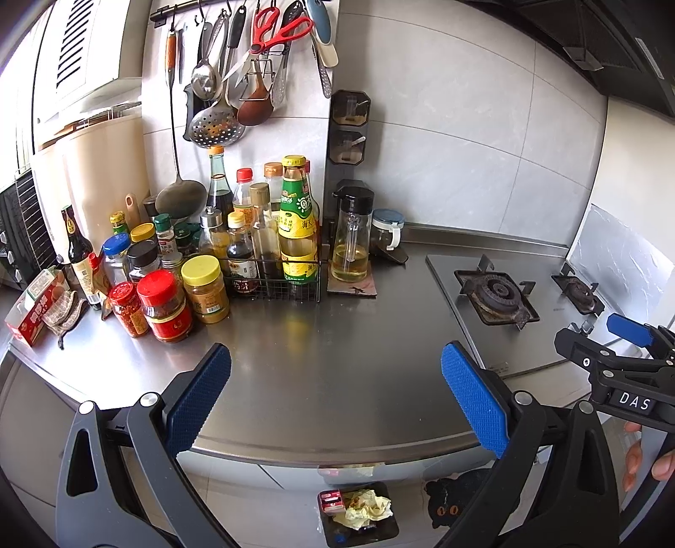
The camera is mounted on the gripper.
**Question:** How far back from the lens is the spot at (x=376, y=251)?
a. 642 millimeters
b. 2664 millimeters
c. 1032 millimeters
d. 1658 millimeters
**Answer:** a. 642 millimeters

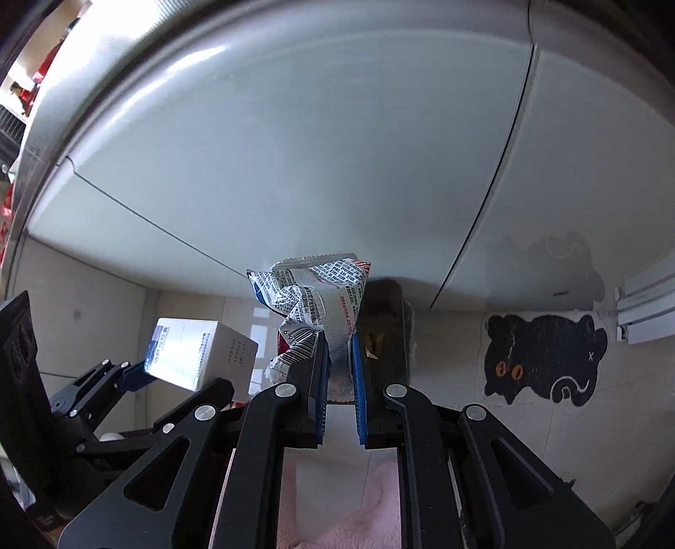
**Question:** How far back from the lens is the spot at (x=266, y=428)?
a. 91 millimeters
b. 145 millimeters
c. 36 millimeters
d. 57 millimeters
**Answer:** d. 57 millimeters

